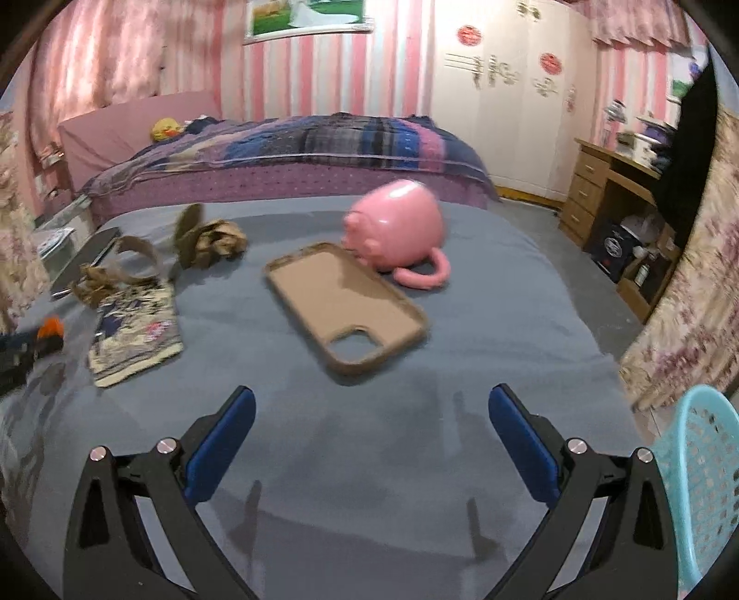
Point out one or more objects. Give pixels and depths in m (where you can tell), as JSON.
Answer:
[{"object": "wrapper", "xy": [134, 330], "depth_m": 0.174}, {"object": "tipped pink mug", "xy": [397, 231], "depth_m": 0.227}, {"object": "light blue basket", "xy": [698, 480]}, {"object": "tan phone case", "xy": [347, 305], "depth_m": 0.218}]

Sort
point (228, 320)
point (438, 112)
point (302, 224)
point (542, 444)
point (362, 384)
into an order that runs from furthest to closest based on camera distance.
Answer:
point (438, 112) > point (302, 224) > point (228, 320) > point (362, 384) > point (542, 444)

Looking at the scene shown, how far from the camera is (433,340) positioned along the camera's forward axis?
7.65 inches

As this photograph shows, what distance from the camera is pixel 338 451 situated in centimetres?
13.2

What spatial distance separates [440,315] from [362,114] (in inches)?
113.03

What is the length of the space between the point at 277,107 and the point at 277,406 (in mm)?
3139

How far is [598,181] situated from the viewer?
1272 mm

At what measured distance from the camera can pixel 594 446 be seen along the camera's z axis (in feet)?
0.402

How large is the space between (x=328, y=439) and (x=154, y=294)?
0.204 meters

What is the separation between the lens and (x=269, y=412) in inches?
5.80

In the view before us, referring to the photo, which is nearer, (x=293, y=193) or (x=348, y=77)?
(x=293, y=193)

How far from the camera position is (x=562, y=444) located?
0.214 feet

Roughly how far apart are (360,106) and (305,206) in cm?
269.5

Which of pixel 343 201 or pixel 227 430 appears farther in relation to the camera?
pixel 343 201

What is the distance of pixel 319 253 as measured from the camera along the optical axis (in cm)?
27.4

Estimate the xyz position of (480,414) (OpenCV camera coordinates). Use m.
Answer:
(0.065, 0.065, 0.149)

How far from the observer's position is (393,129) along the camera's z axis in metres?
1.006

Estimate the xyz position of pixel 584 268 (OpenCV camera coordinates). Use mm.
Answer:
(1290, -209, 1348)
